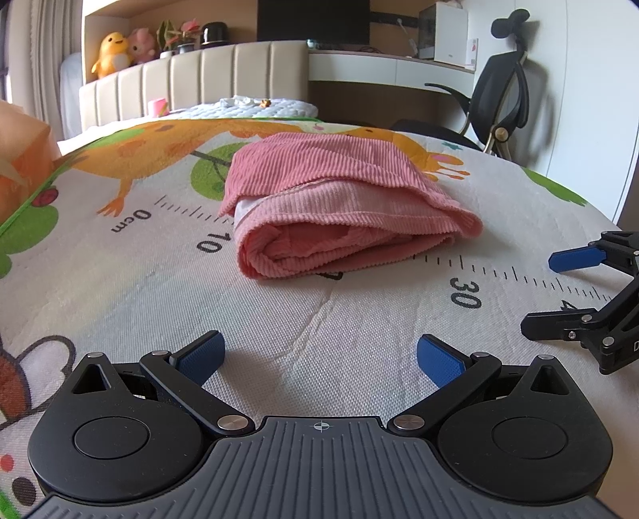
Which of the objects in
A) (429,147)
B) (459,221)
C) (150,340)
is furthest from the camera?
(429,147)

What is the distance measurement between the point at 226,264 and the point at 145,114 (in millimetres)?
1621

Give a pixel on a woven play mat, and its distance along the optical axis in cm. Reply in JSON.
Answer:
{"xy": [280, 319], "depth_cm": 17.6}

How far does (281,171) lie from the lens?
0.782ft

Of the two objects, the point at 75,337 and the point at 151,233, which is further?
the point at 151,233

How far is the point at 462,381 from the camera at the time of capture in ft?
0.255

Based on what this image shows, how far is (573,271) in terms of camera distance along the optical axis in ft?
0.736

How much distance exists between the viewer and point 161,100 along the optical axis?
1156 mm

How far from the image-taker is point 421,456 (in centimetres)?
5.0

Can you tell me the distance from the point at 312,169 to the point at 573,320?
0.216 m

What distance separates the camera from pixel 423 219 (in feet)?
0.736

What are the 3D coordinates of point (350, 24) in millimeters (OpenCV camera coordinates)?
(178, -1508, 1412)

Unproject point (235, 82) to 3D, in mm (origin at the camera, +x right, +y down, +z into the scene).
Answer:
(-430, -934, 1266)

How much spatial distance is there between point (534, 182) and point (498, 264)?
34.3 cm

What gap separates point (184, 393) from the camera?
0.234 feet

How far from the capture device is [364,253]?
8.85 inches

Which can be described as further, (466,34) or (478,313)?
(466,34)

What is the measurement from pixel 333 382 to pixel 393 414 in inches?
1.33
